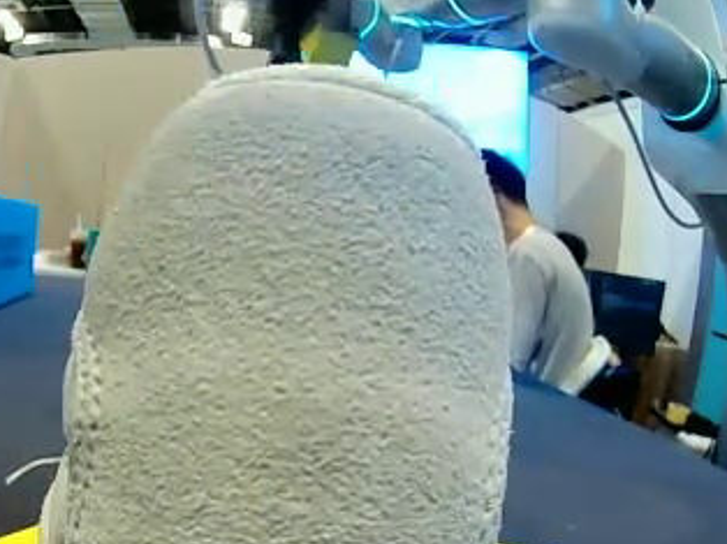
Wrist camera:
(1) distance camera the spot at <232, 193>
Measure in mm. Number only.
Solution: 58
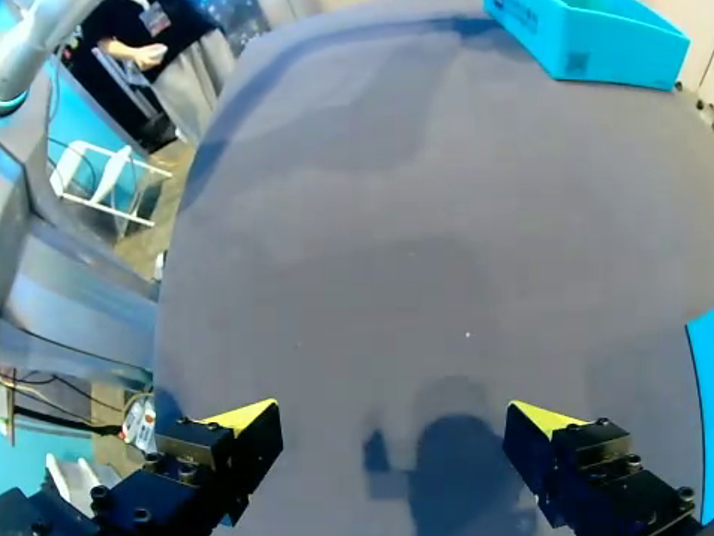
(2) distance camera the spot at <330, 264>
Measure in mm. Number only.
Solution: 332
